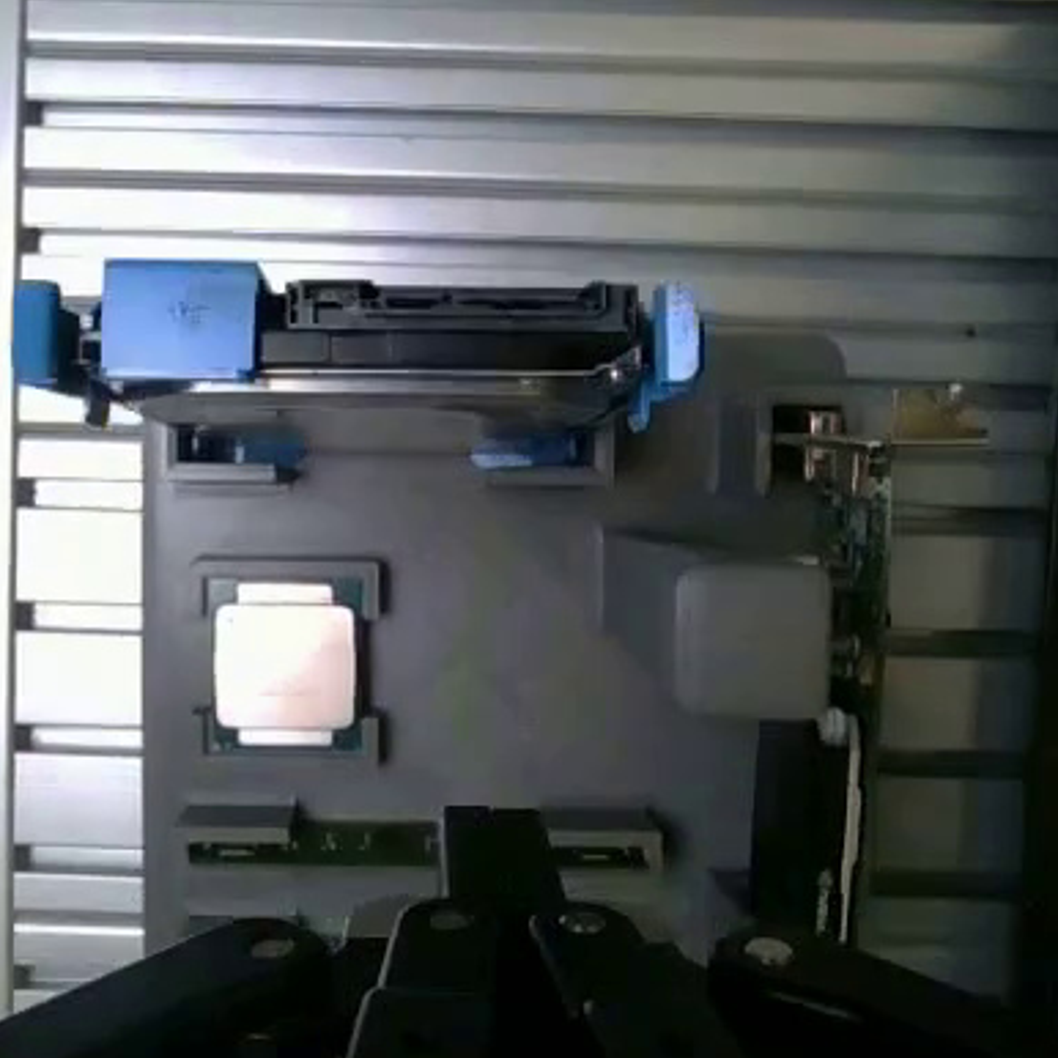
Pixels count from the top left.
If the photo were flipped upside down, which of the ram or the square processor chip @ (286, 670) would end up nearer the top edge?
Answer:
the ram
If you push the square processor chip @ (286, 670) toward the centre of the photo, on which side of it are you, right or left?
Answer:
left
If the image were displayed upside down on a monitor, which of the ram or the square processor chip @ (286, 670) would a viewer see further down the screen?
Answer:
the square processor chip
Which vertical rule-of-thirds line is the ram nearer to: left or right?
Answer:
left
